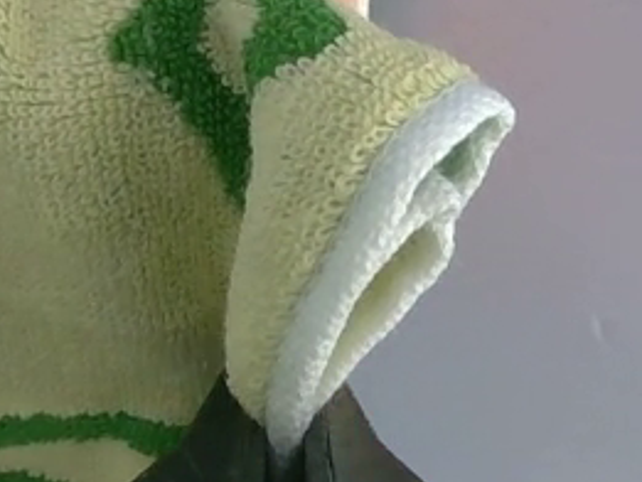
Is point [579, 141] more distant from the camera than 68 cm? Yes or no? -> No
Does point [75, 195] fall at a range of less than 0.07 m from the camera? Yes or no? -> No
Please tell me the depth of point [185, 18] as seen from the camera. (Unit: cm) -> 12.9 cm
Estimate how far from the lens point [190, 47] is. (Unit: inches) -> 5.1 in
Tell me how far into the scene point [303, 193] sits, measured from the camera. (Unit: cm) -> 11.2 cm
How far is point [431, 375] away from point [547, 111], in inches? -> 5.3 in
